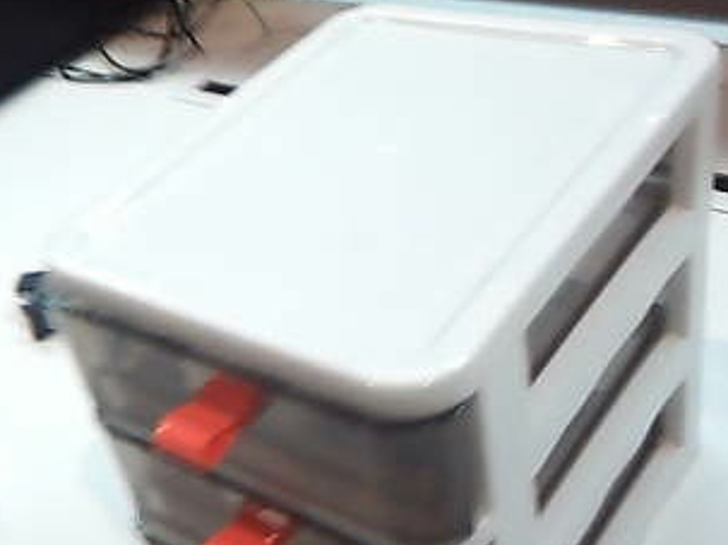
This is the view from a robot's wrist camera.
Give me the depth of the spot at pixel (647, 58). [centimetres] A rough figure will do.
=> ~34 centimetres.
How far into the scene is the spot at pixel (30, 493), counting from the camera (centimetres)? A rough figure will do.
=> ~44 centimetres.
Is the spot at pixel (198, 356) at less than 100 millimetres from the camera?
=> No.
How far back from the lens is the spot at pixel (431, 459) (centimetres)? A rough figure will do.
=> ~25 centimetres.
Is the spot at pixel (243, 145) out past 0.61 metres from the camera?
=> No.
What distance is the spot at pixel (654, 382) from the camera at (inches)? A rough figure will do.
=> ~14 inches.
